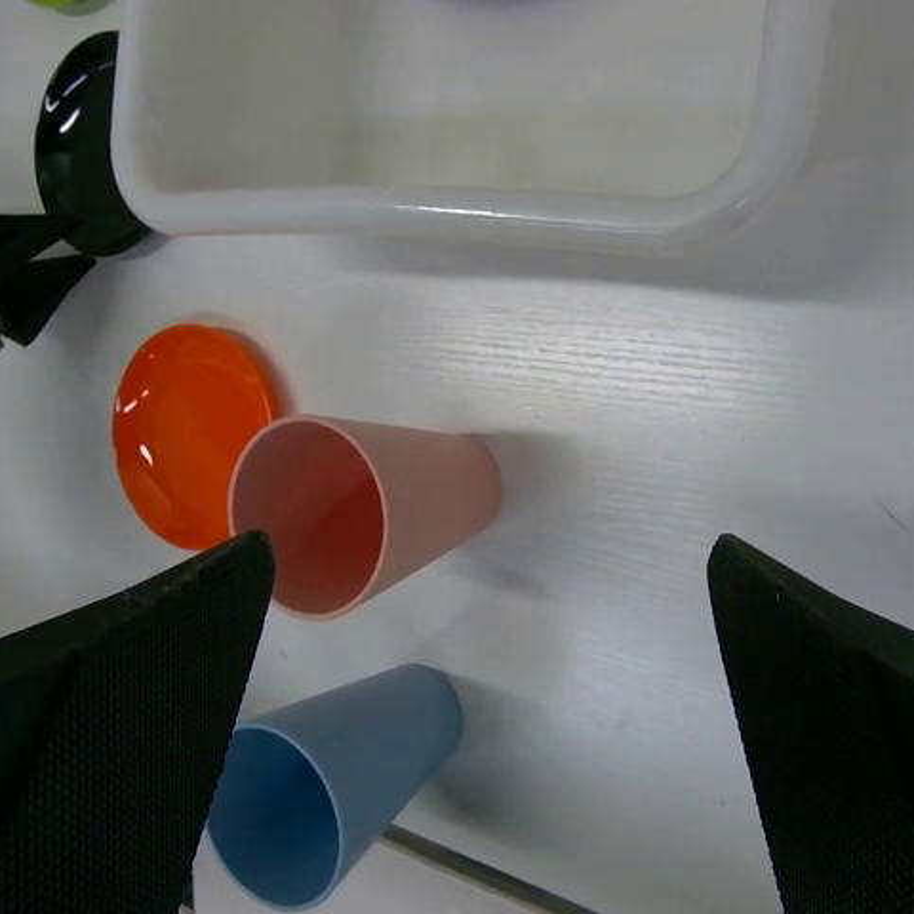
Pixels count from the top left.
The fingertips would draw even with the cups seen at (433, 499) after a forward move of 115 mm.
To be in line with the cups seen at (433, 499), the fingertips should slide 32 mm left.
